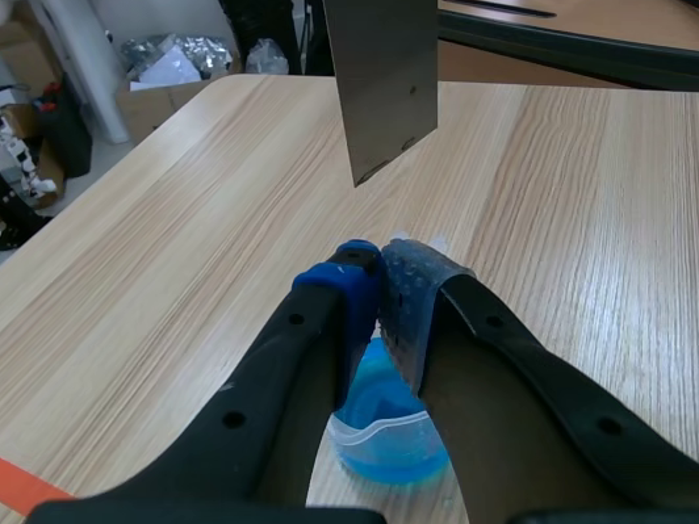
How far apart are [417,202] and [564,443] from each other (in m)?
0.39

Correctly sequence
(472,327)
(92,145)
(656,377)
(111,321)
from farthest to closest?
(92,145)
(111,321)
(656,377)
(472,327)

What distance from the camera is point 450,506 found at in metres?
0.26

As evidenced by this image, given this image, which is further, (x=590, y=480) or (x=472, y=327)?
(x=472, y=327)

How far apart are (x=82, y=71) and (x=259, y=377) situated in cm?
242.5

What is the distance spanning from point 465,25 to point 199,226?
1.553ft

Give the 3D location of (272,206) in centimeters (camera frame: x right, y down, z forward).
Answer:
(-7.0, -5.0, 46.9)

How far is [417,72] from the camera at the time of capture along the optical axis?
0.18 metres

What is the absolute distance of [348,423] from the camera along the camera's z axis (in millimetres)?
279

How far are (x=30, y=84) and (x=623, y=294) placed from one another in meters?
2.40

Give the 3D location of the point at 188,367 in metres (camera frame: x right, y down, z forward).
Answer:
(-0.109, 0.072, 0.346)

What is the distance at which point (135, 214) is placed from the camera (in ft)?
1.60

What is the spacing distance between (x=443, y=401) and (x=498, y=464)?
0.02m

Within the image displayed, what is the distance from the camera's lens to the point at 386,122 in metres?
0.18

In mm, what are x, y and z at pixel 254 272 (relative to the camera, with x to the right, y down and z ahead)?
(-76, 8, 408)

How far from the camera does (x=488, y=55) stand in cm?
69.8

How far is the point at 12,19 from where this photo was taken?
1.98 m

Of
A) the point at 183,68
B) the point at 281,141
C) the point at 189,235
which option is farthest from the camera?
the point at 183,68

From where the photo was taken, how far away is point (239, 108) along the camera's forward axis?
0.63 metres

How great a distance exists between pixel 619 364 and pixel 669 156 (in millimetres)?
233

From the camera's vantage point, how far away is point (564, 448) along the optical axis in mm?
66

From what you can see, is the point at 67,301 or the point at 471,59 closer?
the point at 67,301

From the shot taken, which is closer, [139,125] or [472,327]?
[472,327]
